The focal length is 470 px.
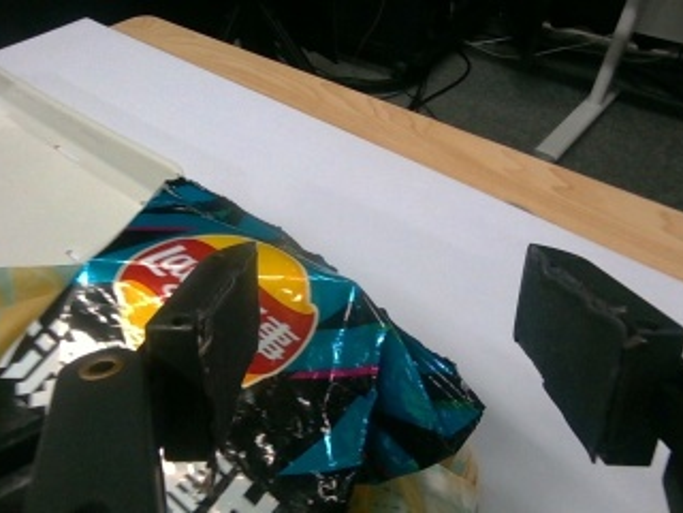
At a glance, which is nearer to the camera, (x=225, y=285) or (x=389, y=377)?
(x=225, y=285)

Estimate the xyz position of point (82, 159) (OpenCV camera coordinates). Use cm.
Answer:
(-19.6, -7.3, 34.9)

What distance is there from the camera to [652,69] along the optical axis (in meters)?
1.61

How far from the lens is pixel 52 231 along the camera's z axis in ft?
0.99

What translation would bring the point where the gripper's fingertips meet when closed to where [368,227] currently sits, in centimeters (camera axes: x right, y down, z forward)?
(0.8, -2.5, 18.5)

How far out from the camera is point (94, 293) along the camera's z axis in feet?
0.47

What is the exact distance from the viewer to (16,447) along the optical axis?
0.06 metres

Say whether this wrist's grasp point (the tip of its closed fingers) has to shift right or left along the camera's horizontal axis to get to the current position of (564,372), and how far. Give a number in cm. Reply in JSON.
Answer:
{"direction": "right", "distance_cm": 3.0}

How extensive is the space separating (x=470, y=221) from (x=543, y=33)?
1.81m

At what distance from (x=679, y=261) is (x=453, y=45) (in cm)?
168.7

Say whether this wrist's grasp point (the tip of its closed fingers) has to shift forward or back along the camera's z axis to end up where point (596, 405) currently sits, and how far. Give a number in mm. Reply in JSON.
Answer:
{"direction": "back", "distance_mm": 40}

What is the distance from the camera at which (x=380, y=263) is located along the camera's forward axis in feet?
0.91

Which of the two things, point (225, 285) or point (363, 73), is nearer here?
point (225, 285)

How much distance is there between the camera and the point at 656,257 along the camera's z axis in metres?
0.29

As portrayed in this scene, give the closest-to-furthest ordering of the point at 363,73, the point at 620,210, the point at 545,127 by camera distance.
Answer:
the point at 620,210 < the point at 545,127 < the point at 363,73

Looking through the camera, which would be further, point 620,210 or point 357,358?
point 620,210

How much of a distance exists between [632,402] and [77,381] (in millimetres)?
80

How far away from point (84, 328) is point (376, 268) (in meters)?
0.17

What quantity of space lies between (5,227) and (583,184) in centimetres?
40.8

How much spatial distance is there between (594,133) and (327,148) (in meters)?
1.34

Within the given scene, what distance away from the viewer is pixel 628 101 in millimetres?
1511

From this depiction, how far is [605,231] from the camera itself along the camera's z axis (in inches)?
12.27

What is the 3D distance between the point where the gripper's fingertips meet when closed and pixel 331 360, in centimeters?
3.8

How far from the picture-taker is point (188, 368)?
0.07 meters

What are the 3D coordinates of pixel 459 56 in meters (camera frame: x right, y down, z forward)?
(0.452, -0.762, 1.763)

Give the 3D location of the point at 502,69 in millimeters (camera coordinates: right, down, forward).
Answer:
(588, -682, 1684)

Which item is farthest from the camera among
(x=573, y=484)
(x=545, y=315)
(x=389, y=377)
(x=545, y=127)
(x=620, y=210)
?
(x=545, y=127)
